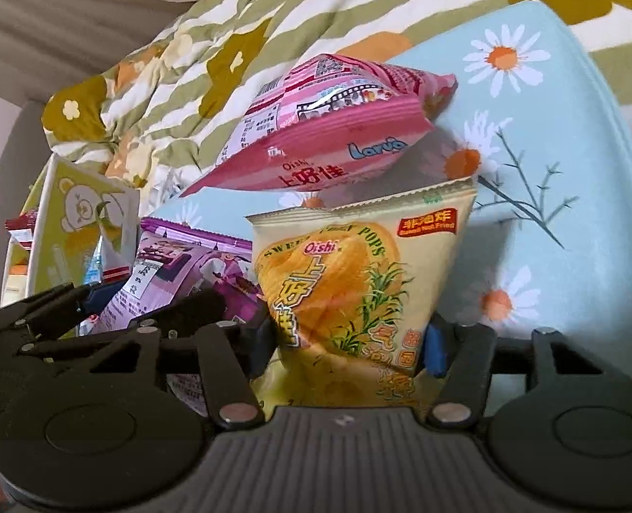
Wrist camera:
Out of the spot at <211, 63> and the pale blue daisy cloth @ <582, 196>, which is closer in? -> Looks like the pale blue daisy cloth @ <582, 196>.
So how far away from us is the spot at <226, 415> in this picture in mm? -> Approximately 61 millimetres.
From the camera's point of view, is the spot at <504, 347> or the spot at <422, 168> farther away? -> My answer is the spot at <422, 168>.
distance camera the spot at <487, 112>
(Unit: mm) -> It's 164 millimetres away.
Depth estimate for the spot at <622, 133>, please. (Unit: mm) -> It's 105 millimetres away.
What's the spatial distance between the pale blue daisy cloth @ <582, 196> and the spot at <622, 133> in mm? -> ~35 millimetres
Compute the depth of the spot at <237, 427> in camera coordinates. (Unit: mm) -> Estimated at 59 millimetres.
